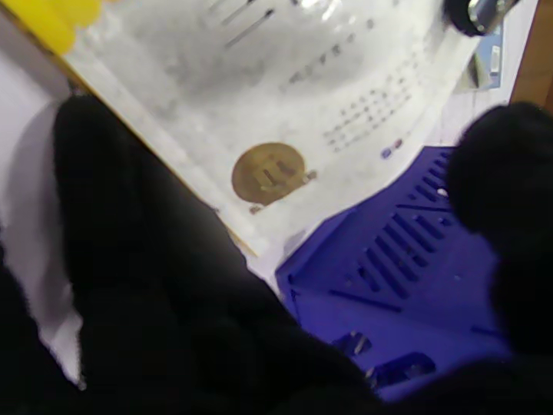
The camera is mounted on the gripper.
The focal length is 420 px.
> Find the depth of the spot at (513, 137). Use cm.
7.8 centimeters
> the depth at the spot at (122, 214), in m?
0.081 meters
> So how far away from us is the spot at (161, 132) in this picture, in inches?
4.4 inches
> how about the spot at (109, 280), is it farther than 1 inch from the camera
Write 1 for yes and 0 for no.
1
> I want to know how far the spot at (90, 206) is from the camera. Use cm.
8.0 centimeters
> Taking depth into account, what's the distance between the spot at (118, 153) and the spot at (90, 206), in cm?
1.5 centimeters
